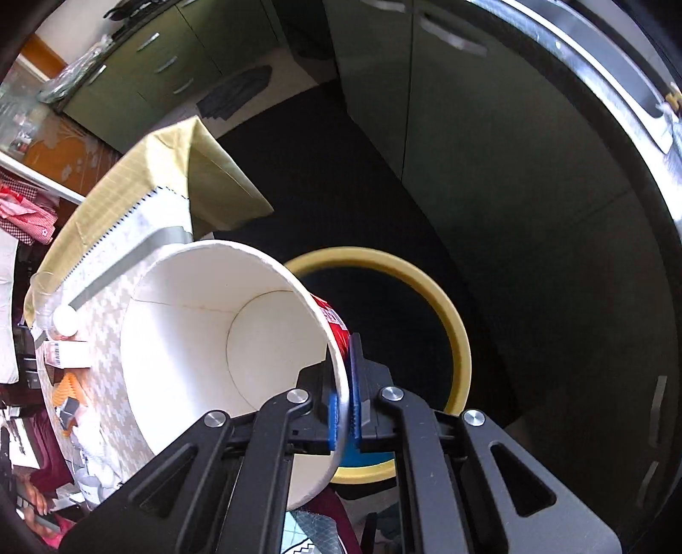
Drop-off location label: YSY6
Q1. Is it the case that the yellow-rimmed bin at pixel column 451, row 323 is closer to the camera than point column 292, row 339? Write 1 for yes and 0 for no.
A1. 0

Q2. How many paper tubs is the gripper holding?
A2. The gripper is holding one paper tub.

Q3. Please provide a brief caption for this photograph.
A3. Robot gripper at work in a kitchen

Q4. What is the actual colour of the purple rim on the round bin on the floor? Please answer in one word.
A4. Yellow

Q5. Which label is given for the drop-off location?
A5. YSY6

